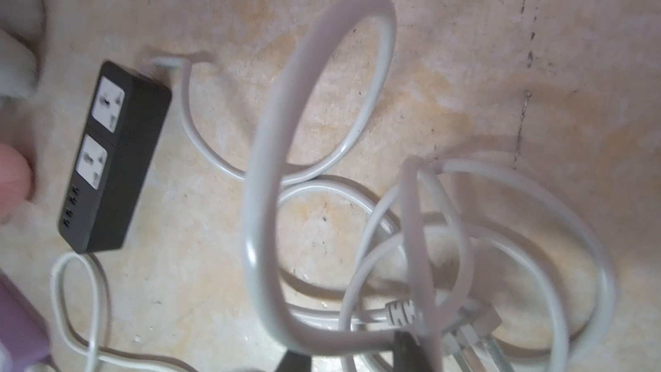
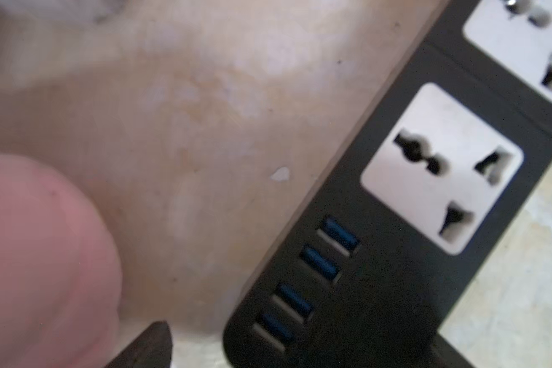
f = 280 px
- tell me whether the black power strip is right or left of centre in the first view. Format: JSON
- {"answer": "left"}
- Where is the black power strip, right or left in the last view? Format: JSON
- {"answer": "right"}
